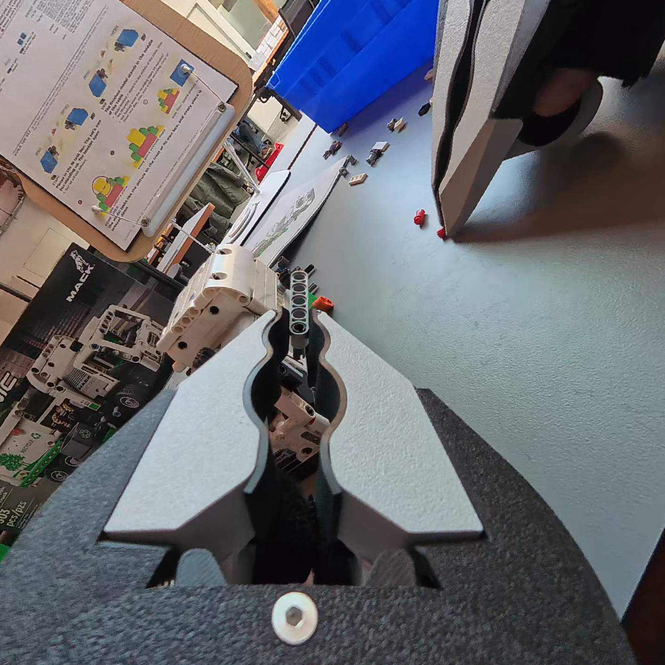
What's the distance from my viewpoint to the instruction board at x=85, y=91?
54.6 cm

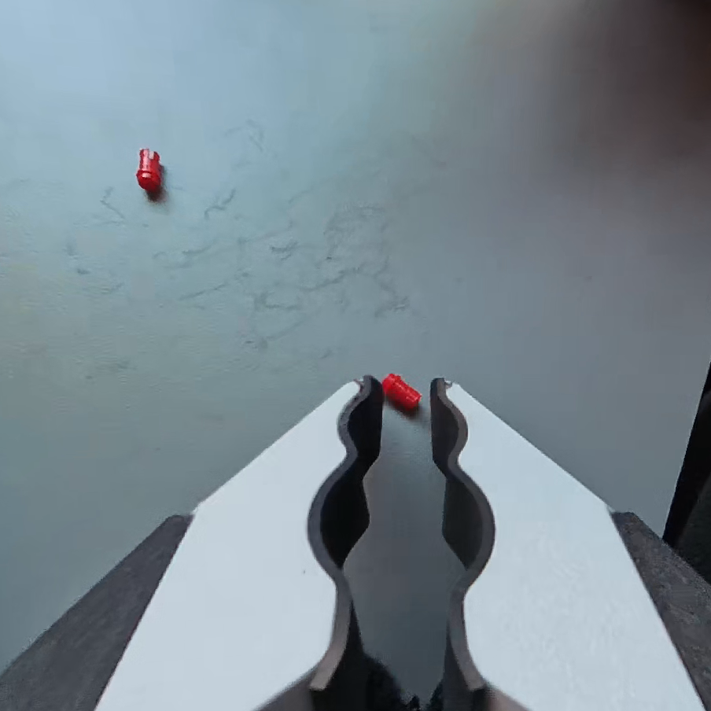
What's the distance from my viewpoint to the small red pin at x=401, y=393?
15.7 cm

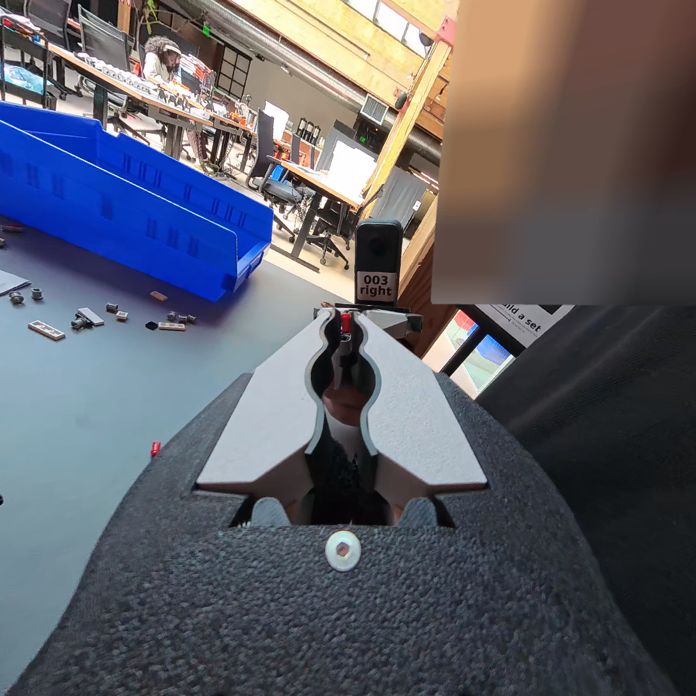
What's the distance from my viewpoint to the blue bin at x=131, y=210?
31.9 cm

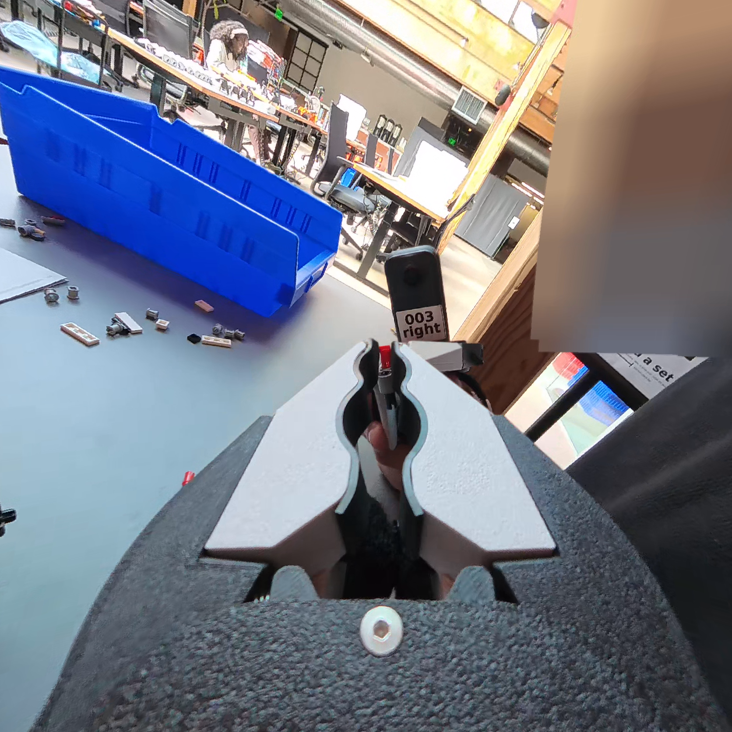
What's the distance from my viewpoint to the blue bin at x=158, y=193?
35.2 cm

